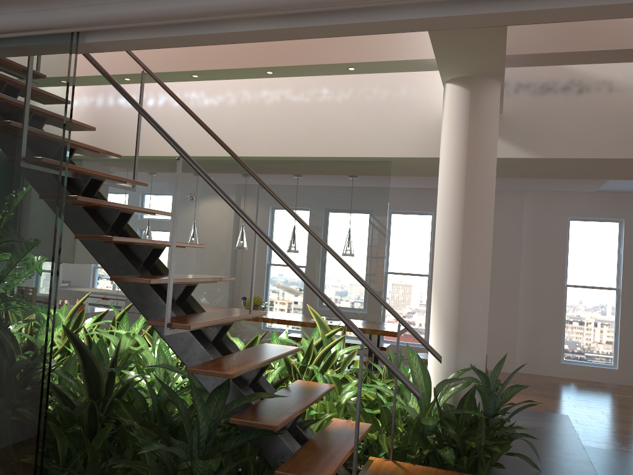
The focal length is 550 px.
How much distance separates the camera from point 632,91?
360 cm

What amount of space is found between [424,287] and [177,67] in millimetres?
5919

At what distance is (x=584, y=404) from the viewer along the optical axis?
20.9ft

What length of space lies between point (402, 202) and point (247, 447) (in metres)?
6.84

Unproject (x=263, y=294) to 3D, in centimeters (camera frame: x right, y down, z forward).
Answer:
(-43, 46, 448)

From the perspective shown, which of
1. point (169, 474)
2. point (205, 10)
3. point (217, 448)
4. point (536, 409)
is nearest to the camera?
point (205, 10)

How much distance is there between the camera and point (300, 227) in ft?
14.5

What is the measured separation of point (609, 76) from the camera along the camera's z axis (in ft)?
12.0

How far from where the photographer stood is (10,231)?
7.07 feet

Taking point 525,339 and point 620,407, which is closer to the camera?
point 620,407

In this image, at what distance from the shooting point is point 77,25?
6.62 feet

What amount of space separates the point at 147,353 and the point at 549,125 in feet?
10.1

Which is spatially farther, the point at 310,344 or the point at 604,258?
the point at 604,258

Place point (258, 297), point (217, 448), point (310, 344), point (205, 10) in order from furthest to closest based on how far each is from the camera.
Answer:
point (258, 297)
point (310, 344)
point (217, 448)
point (205, 10)

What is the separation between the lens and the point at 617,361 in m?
7.75

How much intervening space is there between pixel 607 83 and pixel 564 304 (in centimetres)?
511

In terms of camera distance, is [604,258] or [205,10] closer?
[205,10]

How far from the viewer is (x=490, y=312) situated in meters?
8.17

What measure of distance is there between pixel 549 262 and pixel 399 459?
6.12m

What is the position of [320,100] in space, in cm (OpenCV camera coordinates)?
(3, -107, 426)

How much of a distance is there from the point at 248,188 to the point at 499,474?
280 cm

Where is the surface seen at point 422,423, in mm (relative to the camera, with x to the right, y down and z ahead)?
(542, 950, 2802)

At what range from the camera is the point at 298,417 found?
2.45m
